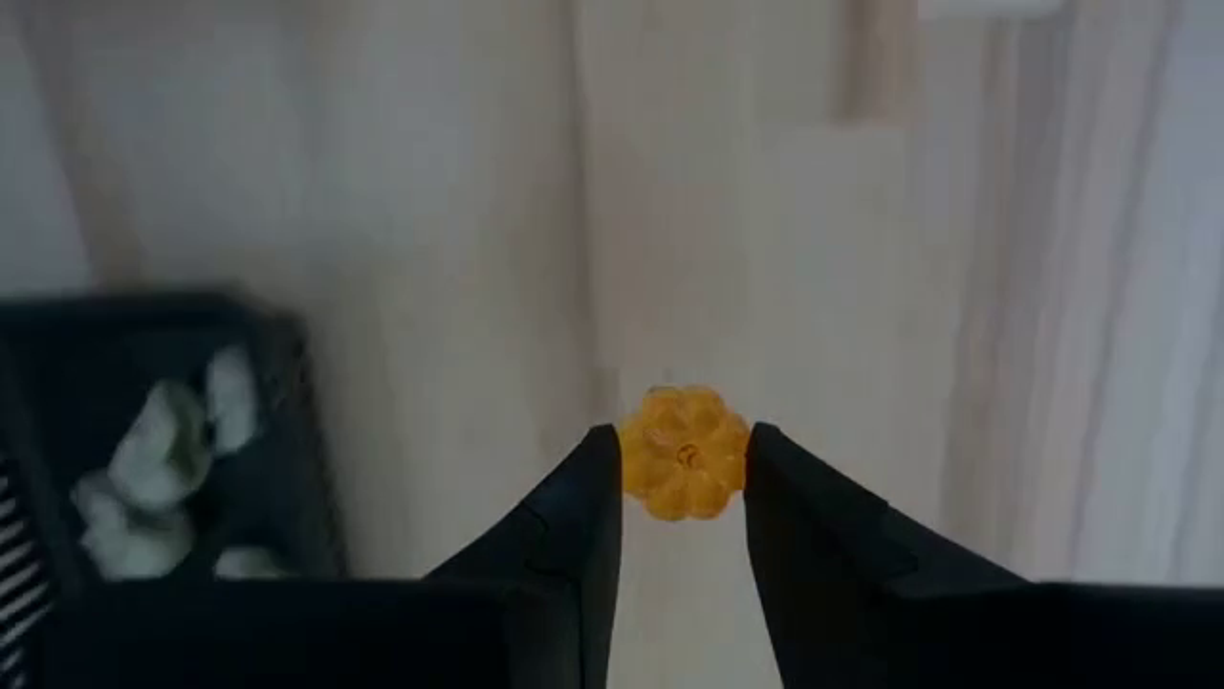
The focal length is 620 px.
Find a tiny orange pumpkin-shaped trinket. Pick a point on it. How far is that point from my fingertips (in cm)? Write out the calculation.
Where the fingertips would meet: pixel (677, 454), depth ≈ 10.9 cm
Tiny orange pumpkin-shaped trinket: pixel (685, 433), depth ≈ 11.3 cm
Forward = object depth - fingertip depth = 11.3 - 10.9 = 0.4 cm
Right of the fingertips ≈ 0.2 cm
Down from the fingertips ≈ -0.3 cm
Total distance = sqrt(forward^2 + right^2 + down^2) = sqrt(0.4^2 + 0.2^2 + (-0.3)^2) = 0.5 cm
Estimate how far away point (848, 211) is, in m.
0.183
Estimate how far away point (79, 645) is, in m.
0.037
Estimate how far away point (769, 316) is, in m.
0.190
